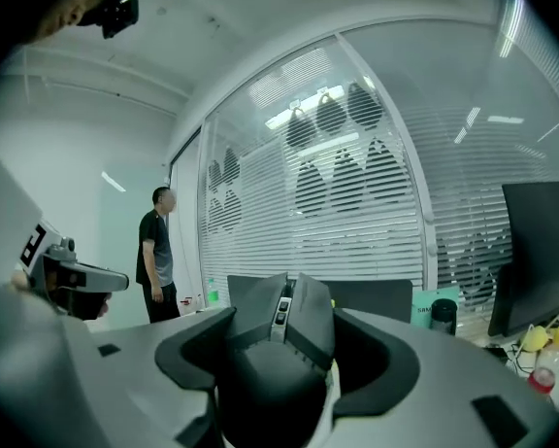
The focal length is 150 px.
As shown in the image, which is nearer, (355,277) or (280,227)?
(355,277)

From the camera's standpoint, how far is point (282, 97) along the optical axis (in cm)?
70.0

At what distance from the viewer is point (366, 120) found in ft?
1.538

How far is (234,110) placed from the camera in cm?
93.0

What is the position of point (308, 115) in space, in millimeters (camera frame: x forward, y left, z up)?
(616, -132, 528)

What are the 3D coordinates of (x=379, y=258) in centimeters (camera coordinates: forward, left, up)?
(40.9, -32.6, -10.8)

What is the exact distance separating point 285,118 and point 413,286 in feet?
2.995

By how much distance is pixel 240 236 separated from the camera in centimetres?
79.3

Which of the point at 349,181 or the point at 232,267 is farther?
the point at 232,267

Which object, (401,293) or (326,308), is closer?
(326,308)

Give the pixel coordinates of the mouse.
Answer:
(267, 389)

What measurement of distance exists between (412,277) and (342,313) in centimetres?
46.0

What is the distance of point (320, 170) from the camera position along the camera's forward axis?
1.879 ft

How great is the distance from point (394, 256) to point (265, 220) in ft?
1.817

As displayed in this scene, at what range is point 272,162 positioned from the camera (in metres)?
0.716

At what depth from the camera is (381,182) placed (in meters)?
0.432

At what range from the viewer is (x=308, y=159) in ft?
1.998

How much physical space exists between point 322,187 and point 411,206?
32.5 centimetres
